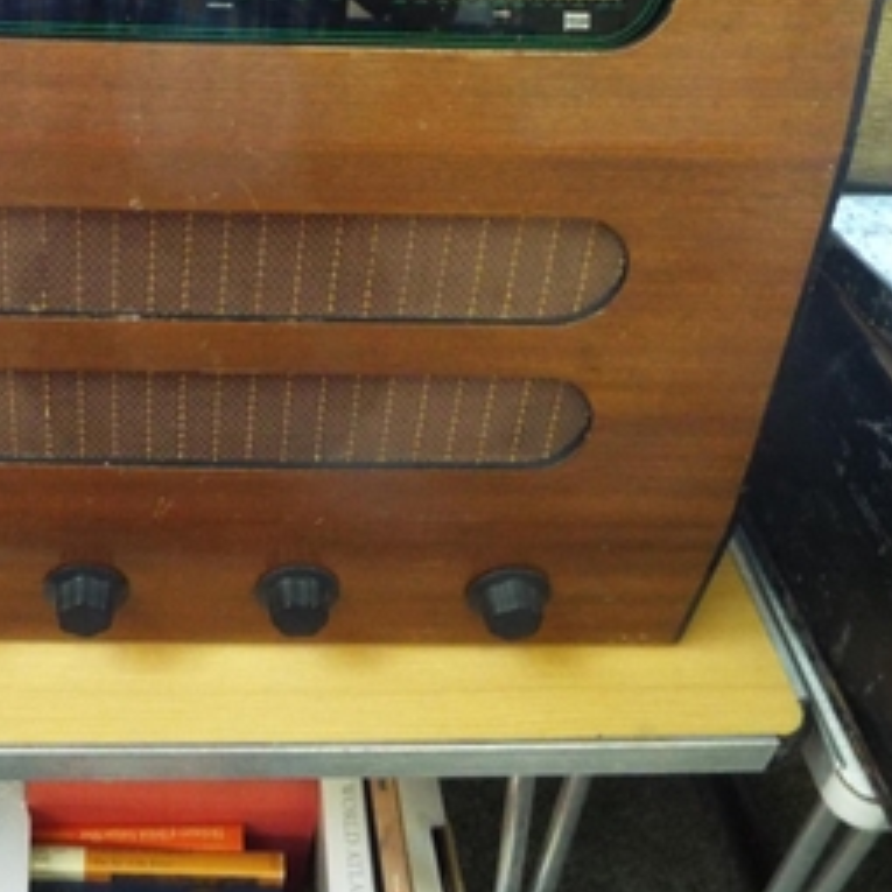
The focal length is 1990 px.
distance from camera to the yellow book seen at (152, 865)? Roughly is fine.
Its depth is about 1.3 meters.

What distance separates the murphy radio seen at (197, 176) from the yellow book seen at (152, 865)? Roughly is fine.
My estimate is 0.6 meters.

Depth of the red book seen at (183, 802) from the viewer? Roughly is fine.
Roughly 1.3 meters.

